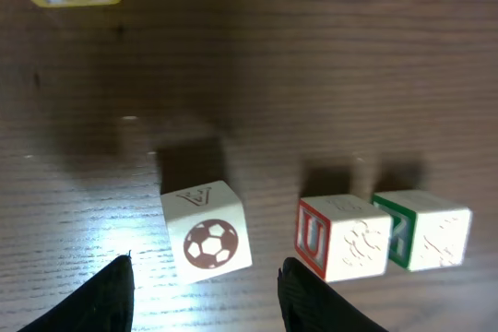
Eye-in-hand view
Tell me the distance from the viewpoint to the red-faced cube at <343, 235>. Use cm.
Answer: 12.9
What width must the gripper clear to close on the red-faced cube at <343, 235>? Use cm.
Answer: 4.2
